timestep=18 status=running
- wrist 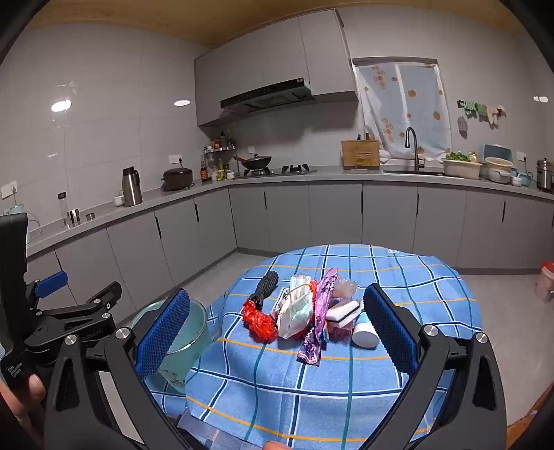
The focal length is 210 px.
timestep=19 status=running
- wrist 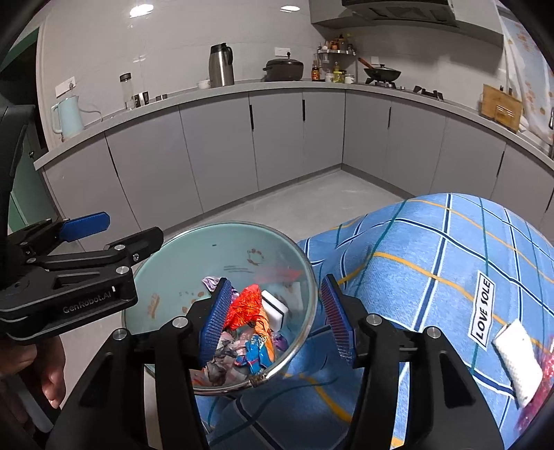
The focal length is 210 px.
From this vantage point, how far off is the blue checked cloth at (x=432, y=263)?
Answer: 0.184 m
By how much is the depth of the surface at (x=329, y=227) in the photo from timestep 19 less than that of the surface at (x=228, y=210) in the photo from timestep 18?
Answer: 0.849 m
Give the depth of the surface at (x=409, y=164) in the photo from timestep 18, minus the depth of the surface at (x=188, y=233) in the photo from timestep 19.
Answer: 1.396 m
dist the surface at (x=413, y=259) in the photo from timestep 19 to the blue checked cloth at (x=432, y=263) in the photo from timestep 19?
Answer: 0.026 m
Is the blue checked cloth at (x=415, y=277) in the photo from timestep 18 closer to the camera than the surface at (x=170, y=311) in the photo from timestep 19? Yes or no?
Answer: No
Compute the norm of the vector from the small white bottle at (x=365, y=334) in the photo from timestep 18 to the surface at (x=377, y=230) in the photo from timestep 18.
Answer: 1.359 m
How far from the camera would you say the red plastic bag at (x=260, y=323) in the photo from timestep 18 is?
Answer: 0.362 m
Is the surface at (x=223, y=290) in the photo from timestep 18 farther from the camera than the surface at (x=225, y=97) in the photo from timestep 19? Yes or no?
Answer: Yes
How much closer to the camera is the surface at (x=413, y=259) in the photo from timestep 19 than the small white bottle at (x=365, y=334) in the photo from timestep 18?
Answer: 0.117 m
